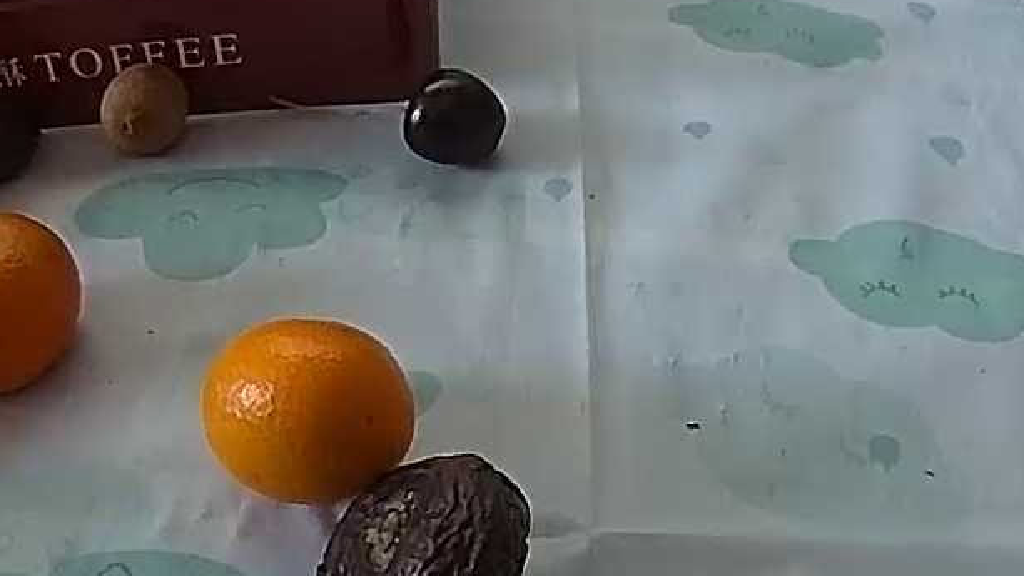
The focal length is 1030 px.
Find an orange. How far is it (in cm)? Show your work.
Position in the image: (304, 403)
Endpoints: (202, 411), (415, 411)
Apparent size = 415 − 202 = 213 px
Actual size ≈ 3.9 cm
Distance from the camera = focal length × actual size ÷ apparent size = 1030 × 3.9 ÷ 213 = 18.9 cm
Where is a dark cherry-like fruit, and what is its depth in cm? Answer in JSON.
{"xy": [453, 116], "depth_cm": 25.5}
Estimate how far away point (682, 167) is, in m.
0.27
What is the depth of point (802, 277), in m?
0.24
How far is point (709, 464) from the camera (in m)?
0.20
